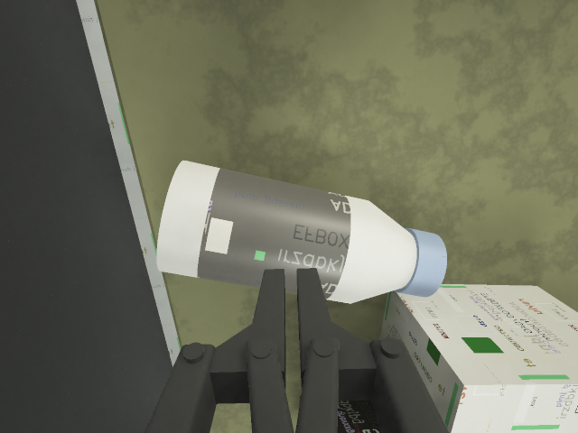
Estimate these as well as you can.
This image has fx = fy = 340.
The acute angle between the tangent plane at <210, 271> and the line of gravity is 57 deg.
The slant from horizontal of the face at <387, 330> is 90 deg.
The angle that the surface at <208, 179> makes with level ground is 63 deg.
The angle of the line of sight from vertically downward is 19 deg.
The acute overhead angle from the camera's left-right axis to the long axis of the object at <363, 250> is 14 deg.
